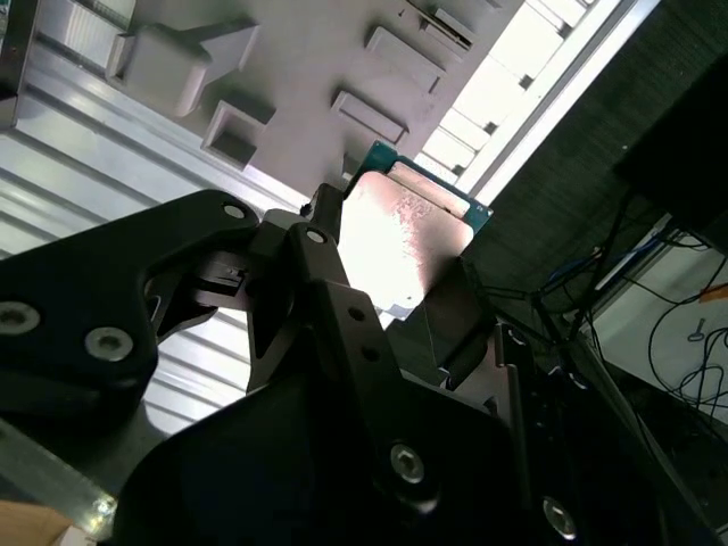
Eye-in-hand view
<question>Between point (197, 142) and point (570, 339), which is at greater depth?</question>
<answer>Point (570, 339).</answer>
<question>What's the depth of point (74, 302) in this frame?</question>
<answer>About 0.067 m.</answer>
<question>Depth estimate for point (627, 158), please.</question>
<answer>About 1.202 m.</answer>
<question>In terms of distance to the camera, which is greater: point (712, 316) or point (456, 253)?</question>
<answer>Point (712, 316).</answer>
<question>How far away does point (652, 358) sit from the point where this was shot?</question>
<answer>About 1.418 m.</answer>
